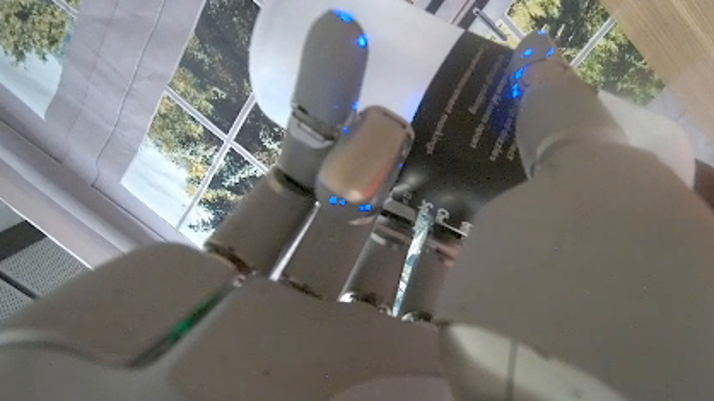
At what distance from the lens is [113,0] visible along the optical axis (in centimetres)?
62.4

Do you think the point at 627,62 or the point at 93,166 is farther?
the point at 93,166

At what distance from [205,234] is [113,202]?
17.4cm

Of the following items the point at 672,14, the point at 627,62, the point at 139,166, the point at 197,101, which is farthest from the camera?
the point at 139,166

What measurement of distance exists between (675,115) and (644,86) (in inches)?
2.35

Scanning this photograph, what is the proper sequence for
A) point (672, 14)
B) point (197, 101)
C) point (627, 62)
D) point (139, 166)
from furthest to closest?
1. point (139, 166)
2. point (197, 101)
3. point (627, 62)
4. point (672, 14)

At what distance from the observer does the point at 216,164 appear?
67.9 cm

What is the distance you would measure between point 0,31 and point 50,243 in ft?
3.397

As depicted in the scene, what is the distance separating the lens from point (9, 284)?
4.476ft

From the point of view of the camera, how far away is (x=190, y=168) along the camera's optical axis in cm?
69.5

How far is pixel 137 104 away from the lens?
2.232 feet

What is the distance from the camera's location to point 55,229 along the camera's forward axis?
0.789m

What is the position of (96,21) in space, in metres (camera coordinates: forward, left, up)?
(0.644, 0.376, 0.244)

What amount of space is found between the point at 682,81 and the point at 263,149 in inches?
22.94

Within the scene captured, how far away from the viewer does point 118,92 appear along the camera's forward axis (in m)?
0.681

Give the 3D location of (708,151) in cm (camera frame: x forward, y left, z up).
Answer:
(46.8, -49.4, 6.5)

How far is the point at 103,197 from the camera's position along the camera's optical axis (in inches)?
30.09

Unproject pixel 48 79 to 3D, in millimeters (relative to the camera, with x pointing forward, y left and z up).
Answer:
(708, 483, 178)

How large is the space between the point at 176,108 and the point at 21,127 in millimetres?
299

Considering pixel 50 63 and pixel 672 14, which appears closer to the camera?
pixel 672 14

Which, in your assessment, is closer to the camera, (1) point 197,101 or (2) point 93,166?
(1) point 197,101

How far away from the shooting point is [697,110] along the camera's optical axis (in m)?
0.421

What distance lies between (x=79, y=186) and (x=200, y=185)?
0.232 meters
